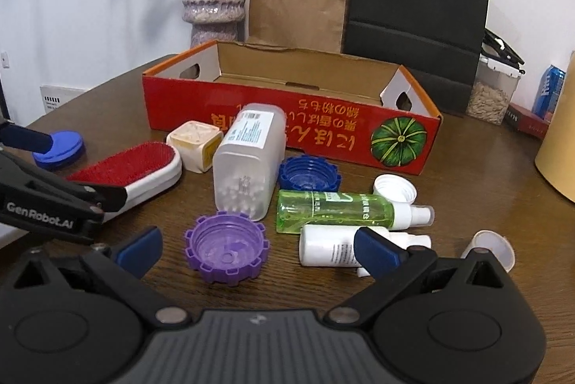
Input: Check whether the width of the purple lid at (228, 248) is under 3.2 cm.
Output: no
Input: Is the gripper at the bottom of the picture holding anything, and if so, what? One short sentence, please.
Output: The gripper doesn't appear to be holding anything.
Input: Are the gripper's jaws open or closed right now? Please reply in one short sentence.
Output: The gripper is open.
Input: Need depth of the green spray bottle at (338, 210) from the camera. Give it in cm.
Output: about 20.0 cm
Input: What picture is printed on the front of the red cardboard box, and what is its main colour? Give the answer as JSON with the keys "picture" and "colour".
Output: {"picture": "a round, segmented pumpkin-like shape", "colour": "green"}
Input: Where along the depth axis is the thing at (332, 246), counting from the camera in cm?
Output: about 17.8 cm
